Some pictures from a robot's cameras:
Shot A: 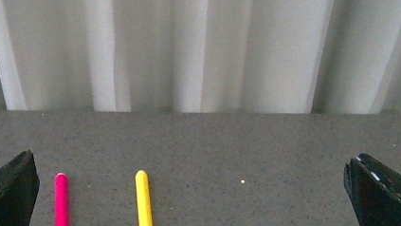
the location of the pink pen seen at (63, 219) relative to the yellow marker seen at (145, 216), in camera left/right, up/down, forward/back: 10cm left, 0cm down and 0cm back
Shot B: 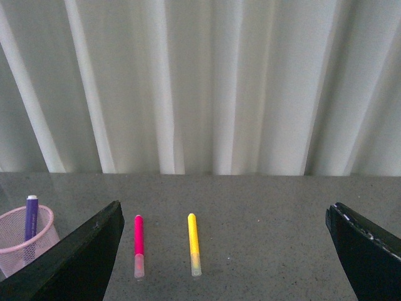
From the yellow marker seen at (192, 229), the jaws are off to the right as seen in the photo.
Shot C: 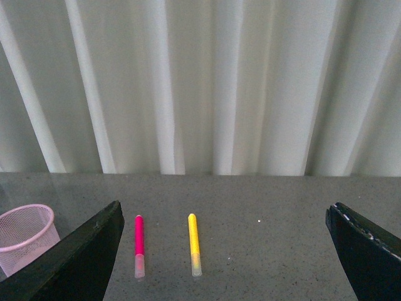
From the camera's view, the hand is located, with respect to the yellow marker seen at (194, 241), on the right.
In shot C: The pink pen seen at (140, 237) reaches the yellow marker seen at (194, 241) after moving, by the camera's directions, 10cm right, 0cm down and 1cm back.
